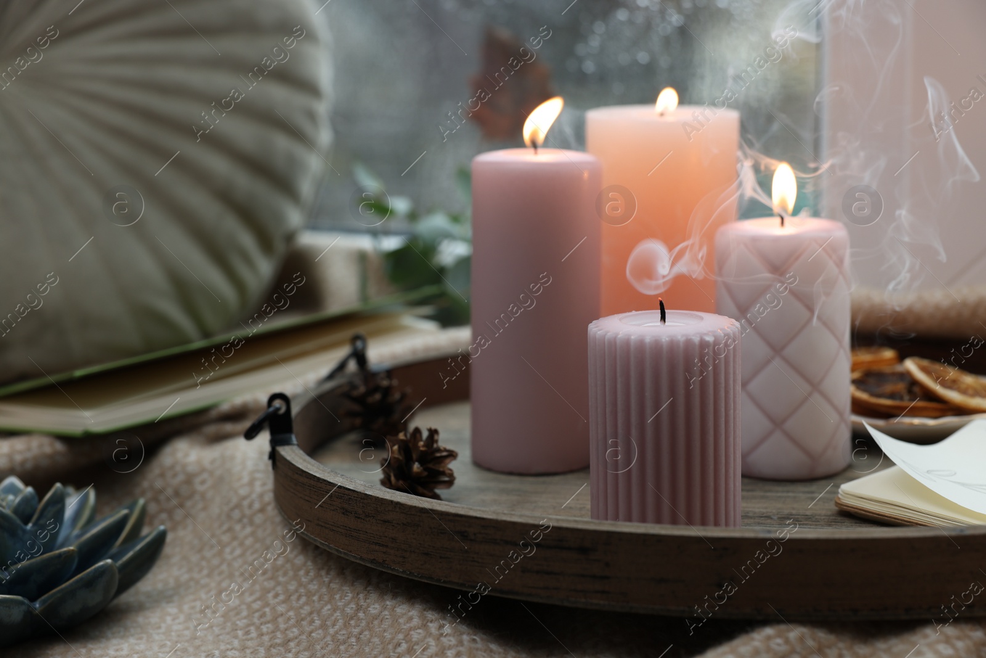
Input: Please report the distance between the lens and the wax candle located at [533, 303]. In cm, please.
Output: 62.3 centimeters.
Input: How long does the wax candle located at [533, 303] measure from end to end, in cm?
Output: 17.3 centimeters.
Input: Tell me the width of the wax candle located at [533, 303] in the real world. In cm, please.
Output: 6.1 centimeters.
